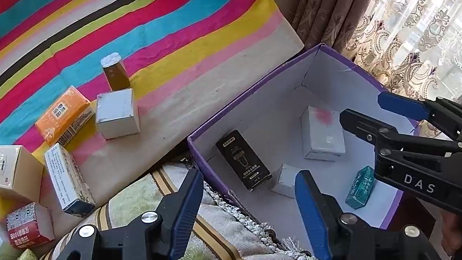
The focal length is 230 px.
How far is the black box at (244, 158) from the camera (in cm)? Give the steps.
True size: about 3.9 cm
Opposite edges: (232, 168), (254, 152)
Apparent size = sqrt((254 - 232)^2 + (168 - 152)^2) = 27 px
Depth = focal length * true size / apparent size = 230 * 3.9 / 27 = 33.2 cm
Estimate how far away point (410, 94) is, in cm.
91.1
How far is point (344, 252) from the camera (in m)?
0.061
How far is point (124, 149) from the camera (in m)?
0.219
